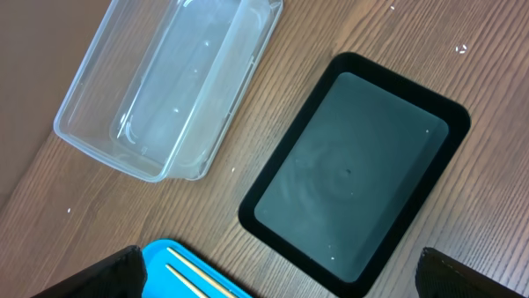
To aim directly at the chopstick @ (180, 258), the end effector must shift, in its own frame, down.
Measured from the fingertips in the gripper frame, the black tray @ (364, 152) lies 11.4 cm to the right, 8.4 cm down and 28.3 cm forward.
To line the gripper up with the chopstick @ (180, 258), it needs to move 14.5 cm to the left.
